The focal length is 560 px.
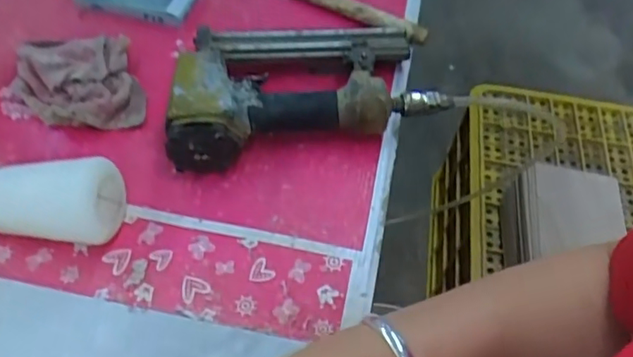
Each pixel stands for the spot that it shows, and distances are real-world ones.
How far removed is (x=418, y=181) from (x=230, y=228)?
103.6 centimetres

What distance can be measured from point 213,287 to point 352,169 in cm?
16.6

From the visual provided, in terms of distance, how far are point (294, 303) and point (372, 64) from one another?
25.5 cm

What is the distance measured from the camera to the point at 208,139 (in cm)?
45.3

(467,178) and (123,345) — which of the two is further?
(467,178)

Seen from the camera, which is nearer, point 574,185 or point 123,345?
point 123,345

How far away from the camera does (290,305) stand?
1.397 ft

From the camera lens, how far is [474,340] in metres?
0.33

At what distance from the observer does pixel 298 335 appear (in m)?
0.41

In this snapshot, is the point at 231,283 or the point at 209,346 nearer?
the point at 209,346

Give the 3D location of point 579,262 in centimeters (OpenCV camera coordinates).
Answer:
(16.2, 5.2, 34.7)

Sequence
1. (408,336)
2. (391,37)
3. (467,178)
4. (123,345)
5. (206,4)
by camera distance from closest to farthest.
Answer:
(408,336) < (123,345) < (391,37) < (206,4) < (467,178)

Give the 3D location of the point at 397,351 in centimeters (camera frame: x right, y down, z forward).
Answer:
(4.6, 9.8, 32.0)

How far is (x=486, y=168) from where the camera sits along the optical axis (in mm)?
1013

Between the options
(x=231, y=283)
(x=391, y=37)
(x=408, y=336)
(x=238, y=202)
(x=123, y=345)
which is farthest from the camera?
(x=391, y=37)

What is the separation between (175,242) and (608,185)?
0.74 metres

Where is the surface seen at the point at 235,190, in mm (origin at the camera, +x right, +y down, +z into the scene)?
(-71, 11, 489)

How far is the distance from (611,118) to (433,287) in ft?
1.62

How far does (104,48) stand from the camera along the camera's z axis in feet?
1.88

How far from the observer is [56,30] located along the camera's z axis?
593 mm

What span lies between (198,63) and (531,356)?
13.69 inches

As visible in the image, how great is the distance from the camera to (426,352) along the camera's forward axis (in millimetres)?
324

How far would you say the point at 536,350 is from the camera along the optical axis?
1.072 ft
